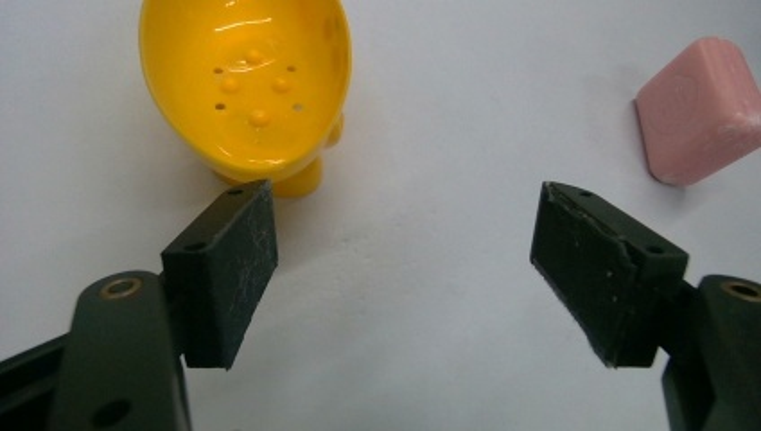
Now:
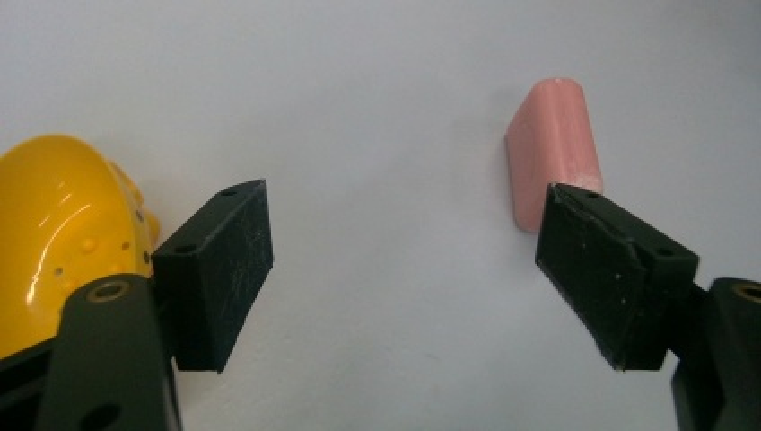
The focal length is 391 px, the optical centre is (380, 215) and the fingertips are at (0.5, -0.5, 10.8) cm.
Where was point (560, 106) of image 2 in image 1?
[723, 60]
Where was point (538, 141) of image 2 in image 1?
[700, 87]
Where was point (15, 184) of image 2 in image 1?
out of view
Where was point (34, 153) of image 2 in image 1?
out of view
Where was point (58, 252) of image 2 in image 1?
[221, 52]
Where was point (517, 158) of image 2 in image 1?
[652, 115]
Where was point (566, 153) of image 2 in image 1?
[734, 95]
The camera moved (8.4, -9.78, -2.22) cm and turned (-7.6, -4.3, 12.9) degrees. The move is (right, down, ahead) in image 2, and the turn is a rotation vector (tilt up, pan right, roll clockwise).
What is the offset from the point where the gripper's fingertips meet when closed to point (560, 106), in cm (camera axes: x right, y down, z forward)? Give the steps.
Same point in image 1: (723, 60)
Lens distortion: small
With the camera's turn undone = (723, 60) rotated by (7.6, 4.3, -12.9) degrees = (753, -109)
Parallax in y = -109 − 106 = -215 px
Pixels from centre = -109 − 215 = -324 px
Depth = (focal length × move down − pixels from centre × move ahead) / parallax = (391 × (-9.78) − (-324) × (-2.22)) / (-215) = (-3823.98 − 719.28) / (-215) = -4543.26 / (-215) = 21.1 cm
Right of the camera = (x − centre x) × depth / focal length = (560 − 380) × 21.1 / 391 = 9.7 cm
Down from the camera = (y − centre y) × depth / focal length = (106 − 215) × 21.1 / 391 = -5.9 cm
From the fingertips = (right, down, depth) − fingertips = (9.7, -5.9, 21.1) − (0.5, -0.5, 10.8) = (9.2, -5.4, 10.3) cm
If I closed now, would that point be between the fingertips? no
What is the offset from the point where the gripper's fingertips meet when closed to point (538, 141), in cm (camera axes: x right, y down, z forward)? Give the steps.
Same point in image 1: (700, 87)
Lens distortion: small
With the camera's turn undone = (700, 87) rotated by (7.6, 4.3, -12.9) degrees = (729, -68)
Parallax in y = -68 − 141 = -209 px
Pixels from centre = -68 − 215 = -283 px
Depth = (focal length × move down − pixels from centre × move ahead) / parallax = (391 × (-9.78) − (-283) × (-2.22)) / (-209) = (-3823.98 − 628.26) / (-209) = -4452.24 / (-209) = 21.3 cm
Right of the camera = (x − centre x) × depth / focal length = (538 − 380) × 21.3 / 391 = 8.6 cm
Down from the camera = (y − centre y) × depth / focal length = (141 − 215) × 21.3 / 391 = -4.0 cm
From the fingertips = (right, down, depth) − fingertips = (8.6, -4.0, 21.3) − (0.5, -0.5, 10.8) = (8.1, -3.5, 10.5) cm
If I closed now, would that point be between the fingertips? no
